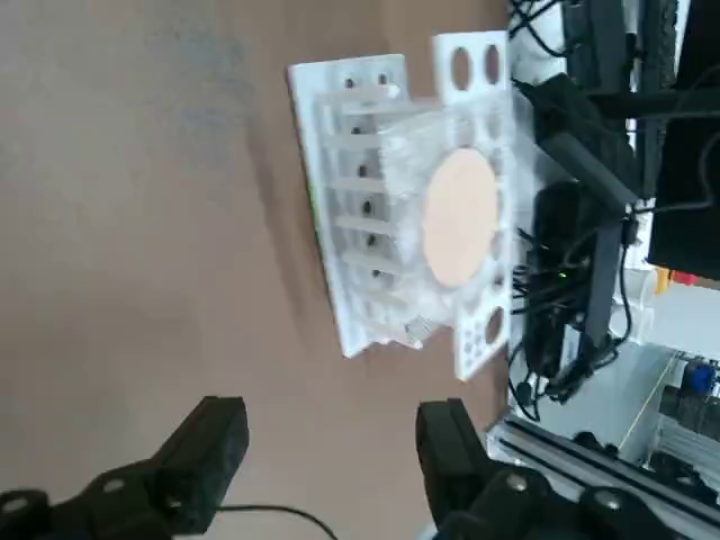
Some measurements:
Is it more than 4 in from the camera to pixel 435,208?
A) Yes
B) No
A
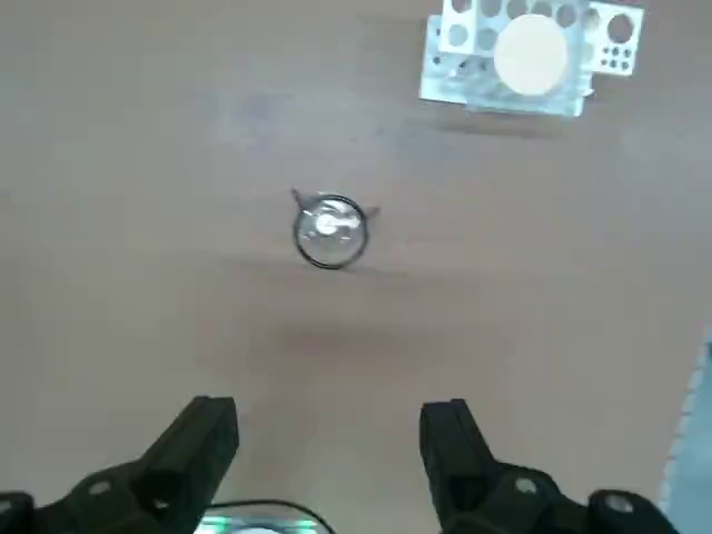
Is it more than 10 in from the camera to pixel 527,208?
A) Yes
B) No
A
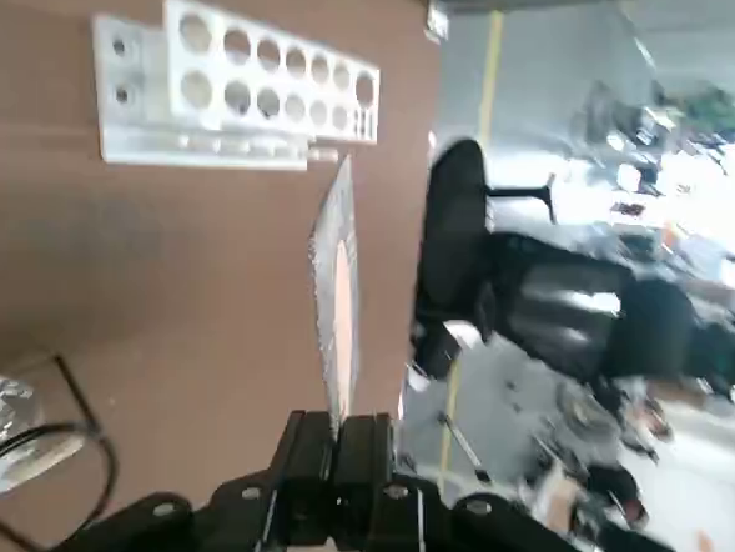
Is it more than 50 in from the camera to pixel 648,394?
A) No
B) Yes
B
